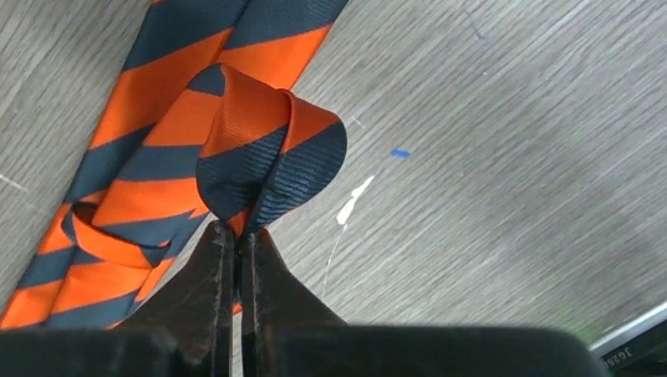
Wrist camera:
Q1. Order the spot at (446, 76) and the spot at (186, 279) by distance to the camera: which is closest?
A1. The spot at (186, 279).

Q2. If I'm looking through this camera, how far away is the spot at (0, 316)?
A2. Around 0.240m.

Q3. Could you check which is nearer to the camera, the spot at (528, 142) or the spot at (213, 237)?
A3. The spot at (213, 237).

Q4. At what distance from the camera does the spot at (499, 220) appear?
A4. Around 0.254m.

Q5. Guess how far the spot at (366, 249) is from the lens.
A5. Around 0.253m.

